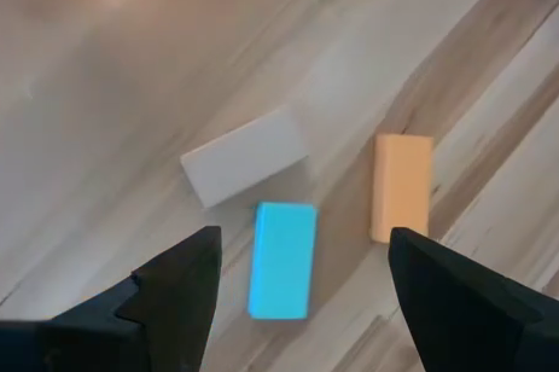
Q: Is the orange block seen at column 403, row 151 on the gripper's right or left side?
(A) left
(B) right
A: B
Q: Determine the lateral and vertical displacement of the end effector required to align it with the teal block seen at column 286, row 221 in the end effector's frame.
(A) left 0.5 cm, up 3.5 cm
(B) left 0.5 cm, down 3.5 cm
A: B
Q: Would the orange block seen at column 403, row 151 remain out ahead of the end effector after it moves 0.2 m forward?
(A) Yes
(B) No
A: B
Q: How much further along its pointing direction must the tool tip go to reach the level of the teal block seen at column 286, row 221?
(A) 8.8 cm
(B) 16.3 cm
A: A
